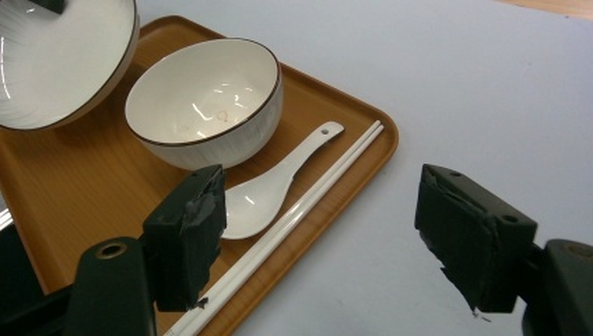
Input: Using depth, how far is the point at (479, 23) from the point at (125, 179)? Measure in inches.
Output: 15.2 inches or so.
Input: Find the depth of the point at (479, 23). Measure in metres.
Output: Close to 0.321 metres.
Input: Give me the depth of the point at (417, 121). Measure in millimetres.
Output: The point at (417, 121) sits about 257 millimetres away.
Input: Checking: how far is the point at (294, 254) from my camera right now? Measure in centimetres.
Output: Its depth is about 20.3 centimetres.
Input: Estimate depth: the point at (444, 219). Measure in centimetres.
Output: Its depth is about 8.3 centimetres.
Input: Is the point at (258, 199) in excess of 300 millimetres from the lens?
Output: no
